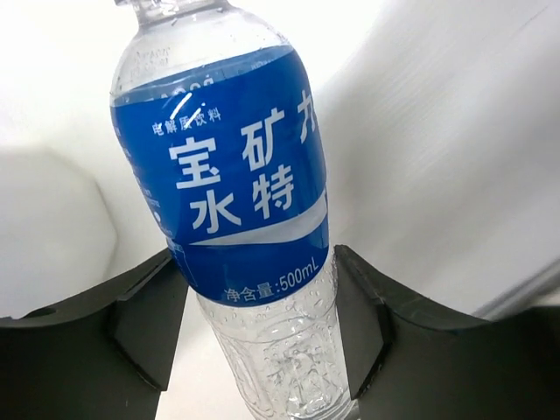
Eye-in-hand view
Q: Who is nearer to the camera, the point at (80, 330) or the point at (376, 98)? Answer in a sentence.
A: Comparing how far the point at (80, 330) and the point at (376, 98) are from the camera, the nearer is the point at (80, 330).
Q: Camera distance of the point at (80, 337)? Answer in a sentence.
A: Relative to the camera, the point at (80, 337) sits at a depth of 2.6 inches.
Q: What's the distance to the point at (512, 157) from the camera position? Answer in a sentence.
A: The scene depth at the point at (512, 157) is 10.4 inches.
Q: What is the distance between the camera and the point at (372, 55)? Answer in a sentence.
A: The range from the camera to the point at (372, 55) is 10.3 inches.
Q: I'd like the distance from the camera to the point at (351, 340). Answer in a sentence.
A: The point at (351, 340) is at a depth of 4.5 inches.
